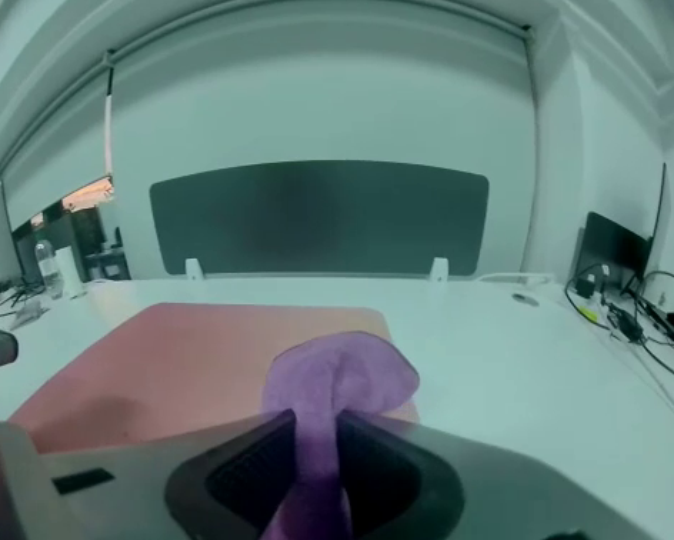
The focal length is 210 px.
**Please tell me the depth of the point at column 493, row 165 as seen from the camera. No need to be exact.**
667 mm

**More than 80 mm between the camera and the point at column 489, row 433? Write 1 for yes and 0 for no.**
1

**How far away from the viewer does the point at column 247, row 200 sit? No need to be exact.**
437 mm

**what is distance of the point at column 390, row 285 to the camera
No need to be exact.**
458 mm

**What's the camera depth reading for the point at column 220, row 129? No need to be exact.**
630 mm

